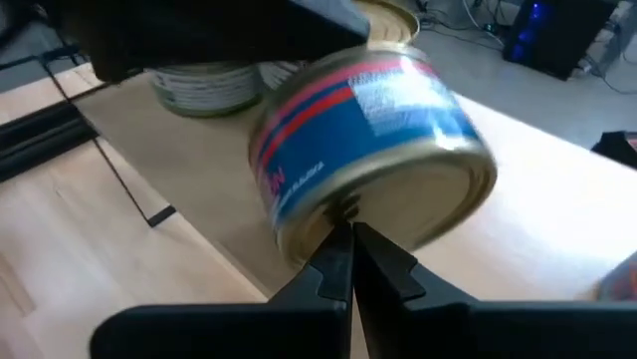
Q: Is the point at (576,187) more remote from the camera than the point at (484,62)? Answer yes or no.
A: no
Q: Judge whether the point at (547,48) lies more than 500 centimeters away from the camera. Answer yes or no.
A: no
Q: Note to self: check how much farther the point at (523,134) is from the camera than the point at (266,153). Use centimetres. Tell me briefly.
A: The point at (523,134) is farther from the camera than the point at (266,153) by 10.5 centimeters.
Q: How far back from the lens is the point at (375,136), in centimetres? Tell me briefly.
A: The point at (375,136) has a depth from the camera of 9.0 centimeters.
Q: How far away does the point at (500,76) sit from the point where this was shot, in centimetres? Tell me briefly.
A: Seen from the camera, the point at (500,76) lies at a depth of 224.4 centimeters.
